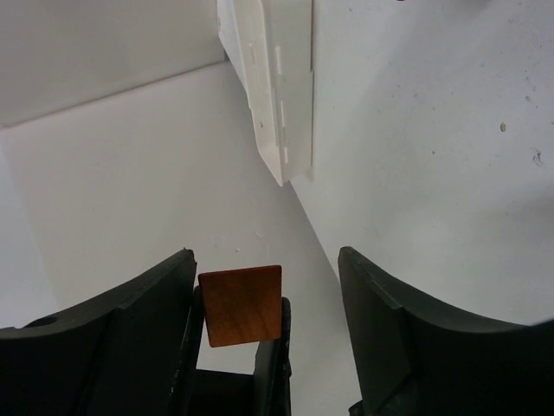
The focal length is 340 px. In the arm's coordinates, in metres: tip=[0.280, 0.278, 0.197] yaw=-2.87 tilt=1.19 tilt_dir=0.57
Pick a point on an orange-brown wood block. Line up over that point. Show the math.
Orange-brown wood block: pixel (241, 298)
Spot straight below the gripper: right of the image
Gap right in the image ≈ 0.016 m (as if seen from straight overhead; perspective puts the point's pixel left of the landing spot)
Gap up in the image ≈ 0.018 m
Image right, in the arm's axes = (cos(yaw), sin(yaw)) = (cos(-2.87), sin(-2.87)) = (-0.963, -0.268)
Image up, in the arm's axes = (-sin(yaw), cos(yaw)) = (0.268, -0.963)
Move = gap right × image right + gap up × image up = 0.016 × (-0.963, -0.268) + 0.018 × (0.268, -0.963) = (-0.011, -0.022) m
New position = tip + move = (0.280, 0.278) + (-0.011, -0.022) = (0.269, 0.256) m
Length of the move = √((-0.011)² + (-0.022)²) = 0.025 m
Already lined up (within 0.02 m)? 0.025 ≥ 0.02, so no
